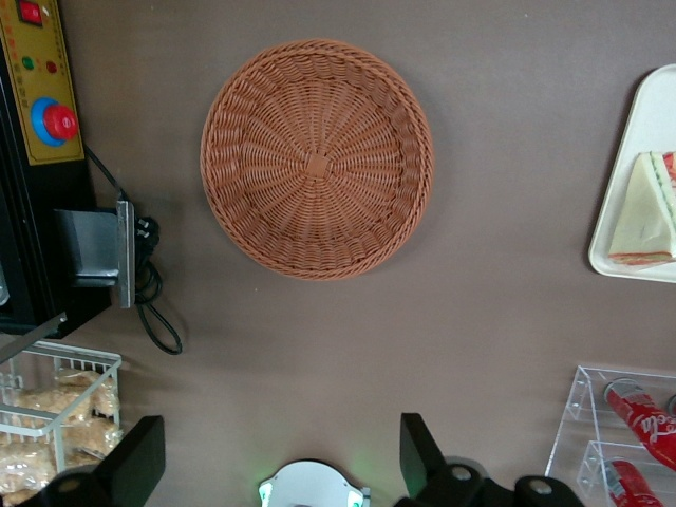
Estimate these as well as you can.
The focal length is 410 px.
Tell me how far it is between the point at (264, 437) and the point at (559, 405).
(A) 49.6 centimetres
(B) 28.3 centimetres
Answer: (A)
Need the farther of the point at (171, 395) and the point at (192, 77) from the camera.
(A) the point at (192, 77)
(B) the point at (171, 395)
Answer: (B)
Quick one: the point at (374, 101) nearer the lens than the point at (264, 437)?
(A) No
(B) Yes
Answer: (B)
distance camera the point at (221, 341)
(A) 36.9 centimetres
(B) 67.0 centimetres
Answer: (B)
